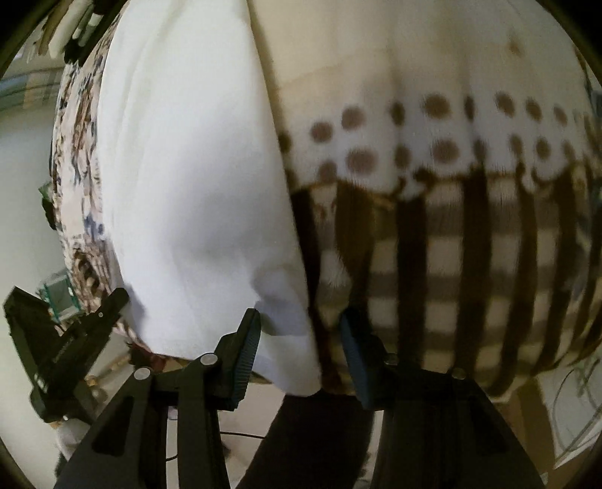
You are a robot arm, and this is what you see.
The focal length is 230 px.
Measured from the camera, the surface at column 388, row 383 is 6.6 centimeters away.
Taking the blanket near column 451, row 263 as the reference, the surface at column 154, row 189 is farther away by 6.4 centimeters.
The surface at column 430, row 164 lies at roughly 8.8 centimeters from the camera.
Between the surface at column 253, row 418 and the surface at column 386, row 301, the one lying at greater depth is the surface at column 253, row 418.
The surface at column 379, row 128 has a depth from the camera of 9.2 centimeters.
